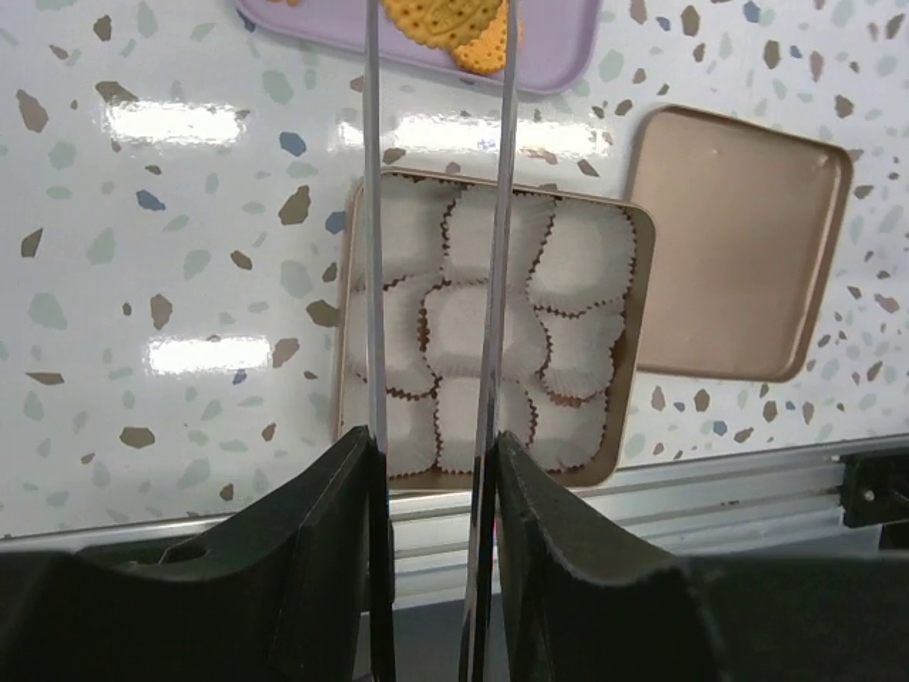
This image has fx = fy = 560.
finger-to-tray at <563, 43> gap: 12 inches
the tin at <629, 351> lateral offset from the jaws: right by 5 inches
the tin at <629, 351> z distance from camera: 14 inches
